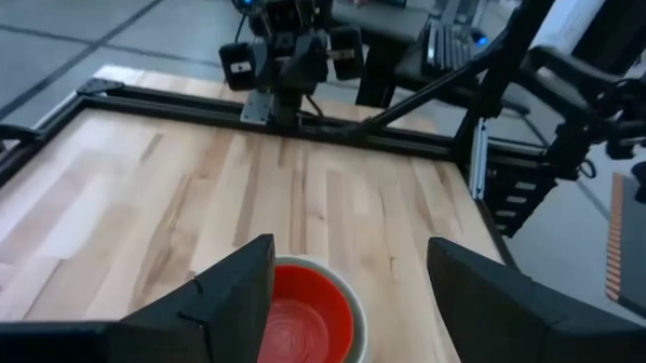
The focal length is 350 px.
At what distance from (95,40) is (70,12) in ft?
2.211

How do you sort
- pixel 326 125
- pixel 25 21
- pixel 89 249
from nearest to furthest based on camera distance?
pixel 89 249
pixel 326 125
pixel 25 21

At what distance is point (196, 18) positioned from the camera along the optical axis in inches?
129.39

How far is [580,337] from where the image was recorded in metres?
0.052

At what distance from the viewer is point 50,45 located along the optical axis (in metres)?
2.451

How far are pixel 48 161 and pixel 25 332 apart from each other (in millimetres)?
675

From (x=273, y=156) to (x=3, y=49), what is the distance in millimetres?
2647

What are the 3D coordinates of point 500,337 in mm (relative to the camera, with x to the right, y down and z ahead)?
(37, 32, 71)

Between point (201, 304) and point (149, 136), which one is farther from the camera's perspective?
point (149, 136)

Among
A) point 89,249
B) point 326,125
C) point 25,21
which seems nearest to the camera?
point 89,249

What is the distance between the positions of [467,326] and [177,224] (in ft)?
1.635

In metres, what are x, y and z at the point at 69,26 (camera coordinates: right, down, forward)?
(-1.985, -1.214, 2.727)

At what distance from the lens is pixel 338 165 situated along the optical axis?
0.737 meters

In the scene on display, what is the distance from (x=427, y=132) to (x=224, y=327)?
840 millimetres

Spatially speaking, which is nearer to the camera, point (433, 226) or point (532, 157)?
point (433, 226)

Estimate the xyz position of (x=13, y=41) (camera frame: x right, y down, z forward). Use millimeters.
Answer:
(-2116, -956, 2378)

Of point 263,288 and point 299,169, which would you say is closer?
point 263,288

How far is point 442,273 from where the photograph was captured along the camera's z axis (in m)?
0.096

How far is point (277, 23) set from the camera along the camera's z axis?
1.717 feet

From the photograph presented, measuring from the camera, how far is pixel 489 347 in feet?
0.244

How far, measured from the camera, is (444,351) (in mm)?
436

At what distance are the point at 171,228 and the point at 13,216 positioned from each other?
0.202m

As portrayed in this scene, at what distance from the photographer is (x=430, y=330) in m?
0.458
